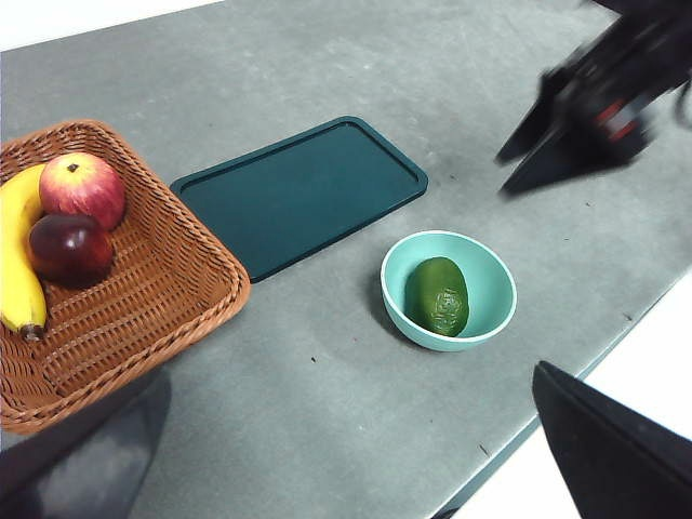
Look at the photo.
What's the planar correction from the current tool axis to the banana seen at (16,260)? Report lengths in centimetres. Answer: left 27.9 cm; down 7.1 cm
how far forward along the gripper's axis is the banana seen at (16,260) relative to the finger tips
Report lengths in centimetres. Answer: 27.5 cm
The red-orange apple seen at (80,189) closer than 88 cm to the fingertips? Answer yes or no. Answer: yes
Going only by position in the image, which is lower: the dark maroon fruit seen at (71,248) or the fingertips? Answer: the fingertips
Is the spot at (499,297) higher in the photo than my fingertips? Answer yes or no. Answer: yes
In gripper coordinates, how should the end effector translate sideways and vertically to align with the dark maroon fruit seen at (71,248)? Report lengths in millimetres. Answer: left 231 mm; down 61 mm
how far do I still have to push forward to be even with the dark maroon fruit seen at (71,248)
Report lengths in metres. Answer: 0.275 m
